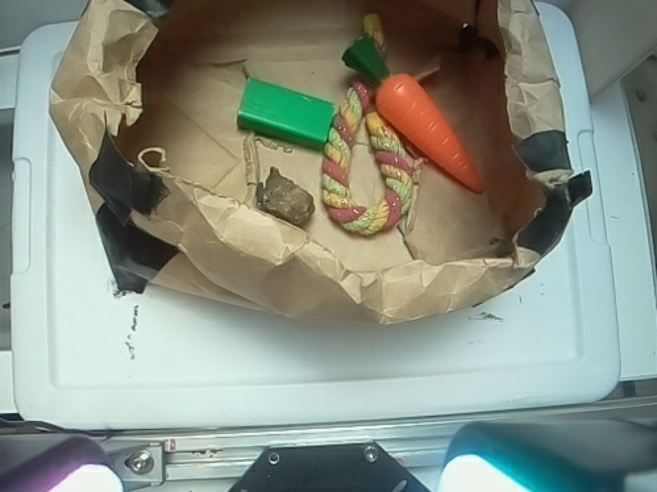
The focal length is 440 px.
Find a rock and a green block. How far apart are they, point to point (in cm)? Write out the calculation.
Rock: pixel (287, 195), depth ≈ 27.0 cm
Green block: pixel (287, 111), depth ≈ 28.3 cm
Difference in the image plane ≈ 6.0 cm
Depth difference = 28.3 − 27.0 = 1.3 cm
Total distance = √(difference in the image plane² + depth difference²) = √(6.0² + 1.3²) = 6.1 cm
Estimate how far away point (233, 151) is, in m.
0.296
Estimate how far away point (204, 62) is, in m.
0.298
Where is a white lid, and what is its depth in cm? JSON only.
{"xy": [300, 349], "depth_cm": 28.4}
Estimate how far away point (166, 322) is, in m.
0.287
